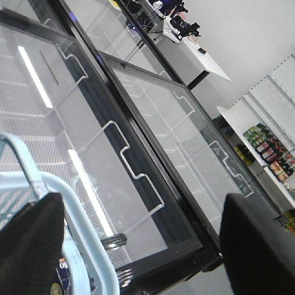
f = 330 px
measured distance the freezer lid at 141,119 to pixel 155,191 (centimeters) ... 30.7
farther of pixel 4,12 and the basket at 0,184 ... pixel 4,12
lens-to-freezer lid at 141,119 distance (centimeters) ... 118.6
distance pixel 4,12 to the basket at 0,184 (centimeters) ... 84.7
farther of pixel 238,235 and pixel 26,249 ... pixel 238,235
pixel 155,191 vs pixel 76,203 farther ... pixel 155,191
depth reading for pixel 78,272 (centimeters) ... 24.2
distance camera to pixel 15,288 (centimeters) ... 7.4
